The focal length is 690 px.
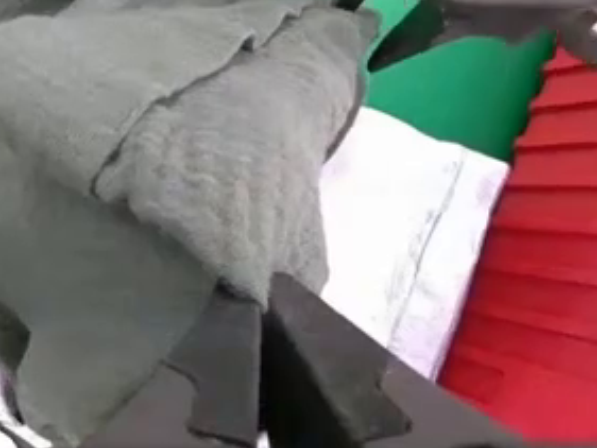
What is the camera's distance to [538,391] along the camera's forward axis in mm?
431

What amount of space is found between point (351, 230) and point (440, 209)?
63 mm

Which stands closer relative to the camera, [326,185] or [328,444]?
[328,444]

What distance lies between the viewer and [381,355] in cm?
8.1

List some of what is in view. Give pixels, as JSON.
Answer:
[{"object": "green shirt", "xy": [226, 247]}]

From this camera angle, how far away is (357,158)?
1.396ft

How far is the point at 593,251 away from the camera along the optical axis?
0.444m

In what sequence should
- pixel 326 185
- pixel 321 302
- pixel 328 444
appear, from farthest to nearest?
pixel 326 185, pixel 321 302, pixel 328 444

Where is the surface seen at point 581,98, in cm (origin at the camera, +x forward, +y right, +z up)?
(51.0, 19.1, 8.7)

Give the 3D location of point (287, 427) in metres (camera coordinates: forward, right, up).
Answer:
(0.086, -0.002, -0.025)

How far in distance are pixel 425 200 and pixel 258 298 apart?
14.16 inches

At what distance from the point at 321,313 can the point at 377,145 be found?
346mm

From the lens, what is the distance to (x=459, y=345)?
0.495m

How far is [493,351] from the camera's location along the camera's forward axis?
1.542 feet

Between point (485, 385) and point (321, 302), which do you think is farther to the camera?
point (485, 385)

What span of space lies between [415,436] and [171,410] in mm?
22

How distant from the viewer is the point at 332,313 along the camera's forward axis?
0.094 metres

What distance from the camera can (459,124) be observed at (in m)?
0.530
